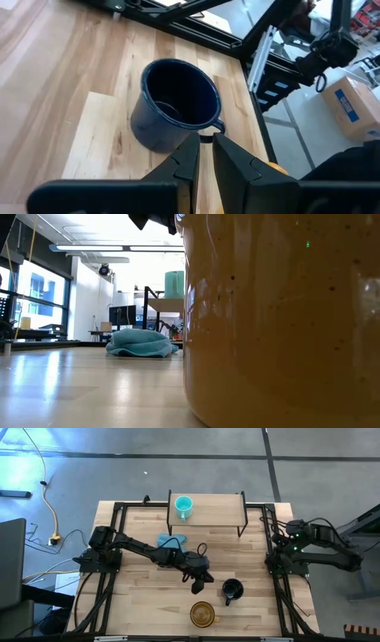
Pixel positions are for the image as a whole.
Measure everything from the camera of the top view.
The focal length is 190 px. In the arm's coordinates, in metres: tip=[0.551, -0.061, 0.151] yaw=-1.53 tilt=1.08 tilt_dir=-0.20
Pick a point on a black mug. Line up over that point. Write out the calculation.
Black mug: at (175, 107)
Where the gripper would land: (142, 204)
Error right in the image ≈ 0.025 m
Error up in the image ≈ 0.139 m
Image right, in the arm's axes = (cos(yaw), sin(yaw)) = (cos(-1.53), sin(-1.53)) = (0.041, -0.999)
Image up, in the arm's axes = (-sin(yaw), cos(yaw)) = (0.999, 0.041)
Move = error right · image right + error up · image up = 0.025 · (0.041, -0.999) + 0.139 · (0.999, 0.041) = (0.140, -0.019) m
Target = tip + move = (0.551, -0.061) + (0.140, -0.019) = (0.691, -0.080) m
Distance to move = √(0.140² + (-0.019)²) = 0.141 m
Lined up before moving (within 0.02 m)? 0.141 ≥ 0.02, so no
